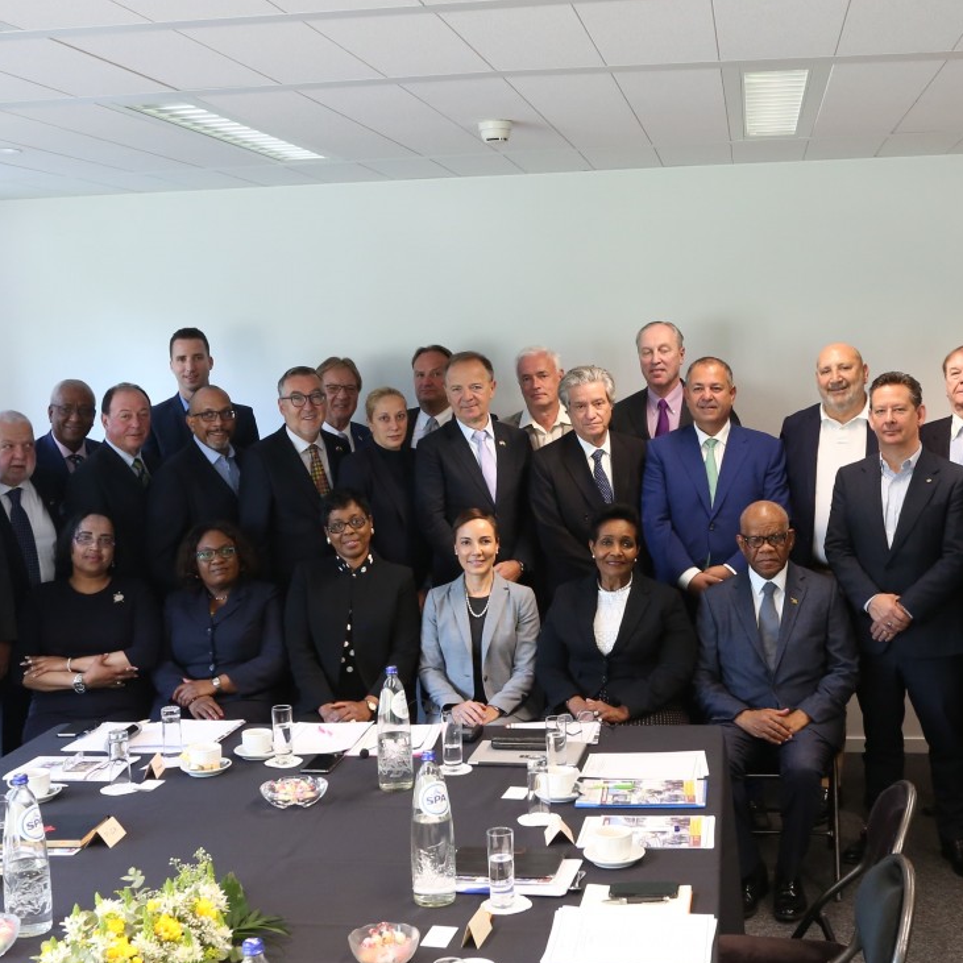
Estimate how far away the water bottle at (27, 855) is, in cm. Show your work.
Edge pixels: (20, 774), (30, 937)
Actual size ≈ 34.8 cm
Size in the image = sqrt((30 - 20)^2 + (937 - 774)^2) = 163 px
Focal length ≈ 1230 px
Distance = focal length * actual size / size in the image = 1230 * 34.8 / 163 = 262.6 cm
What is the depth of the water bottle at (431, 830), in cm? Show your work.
Edge pixels: (431, 752), (434, 907)
Actual size ≈ 34.2 cm
Size in the image = sqrt((434 - 431)^2 + (907 - 752)^2) = 155 px
Distance = focal length * actual size / size in the image = 1230 * 34.2 / 155 = 271.4 cm
